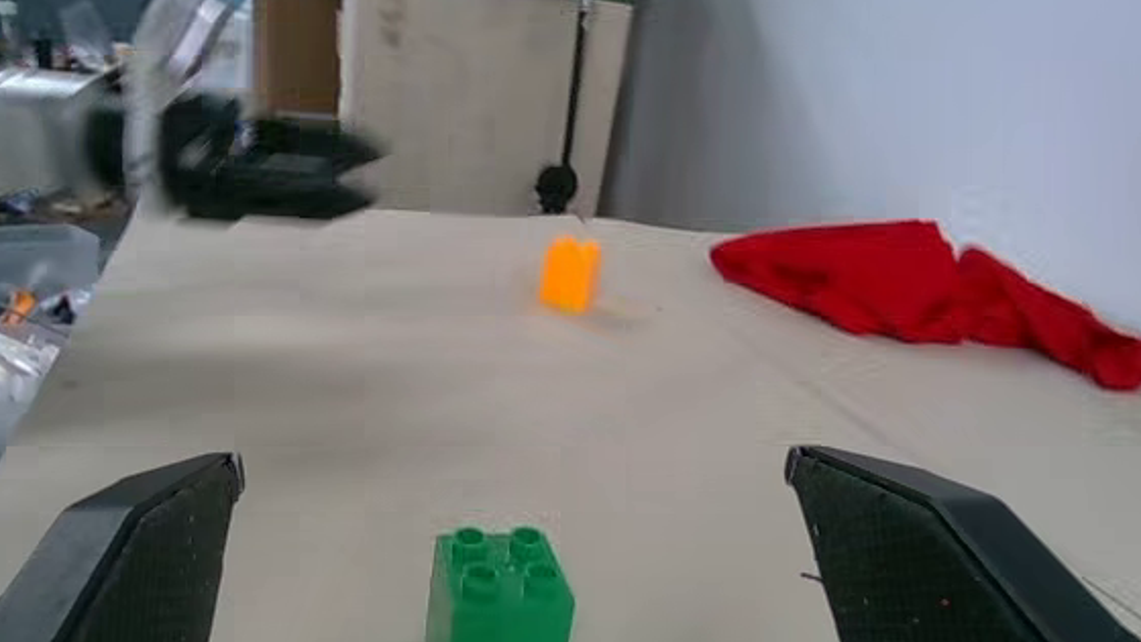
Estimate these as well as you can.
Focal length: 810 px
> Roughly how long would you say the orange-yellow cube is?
0.049 metres.
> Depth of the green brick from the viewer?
0.199 metres.
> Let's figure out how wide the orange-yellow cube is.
0.034 metres.
